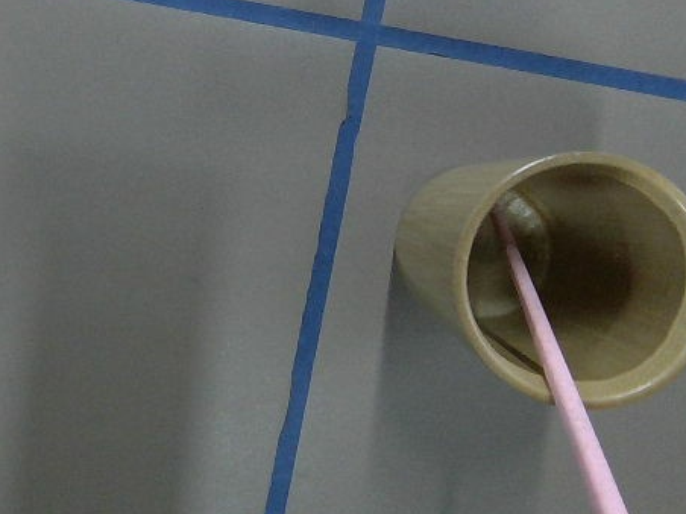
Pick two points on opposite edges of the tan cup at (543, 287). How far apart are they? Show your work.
True span ≈ 8.0 cm
Opposite edges: (479, 353), (656, 172)
Span in pixels = √((656 − 479)² + (353 − 172)²) = 253 px
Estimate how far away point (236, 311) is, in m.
0.355
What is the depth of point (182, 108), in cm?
35.5
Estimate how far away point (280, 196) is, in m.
0.353
